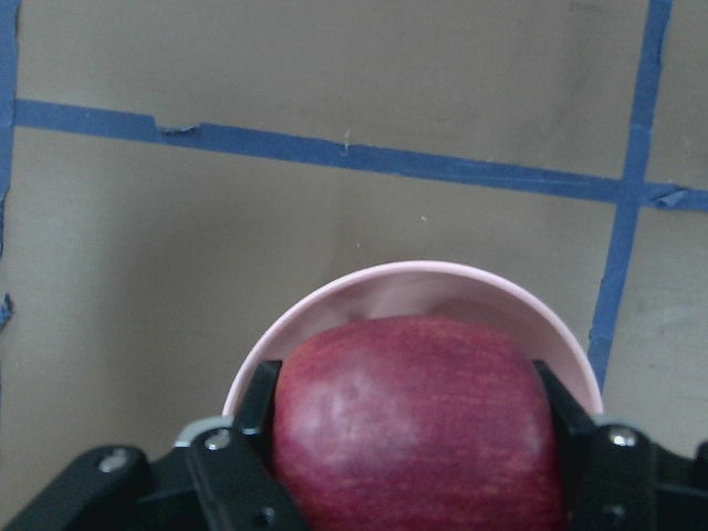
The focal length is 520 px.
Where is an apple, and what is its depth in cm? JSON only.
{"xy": [414, 426], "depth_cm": 11.1}
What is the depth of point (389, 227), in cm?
20.6
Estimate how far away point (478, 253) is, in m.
0.210
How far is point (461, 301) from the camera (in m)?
0.193
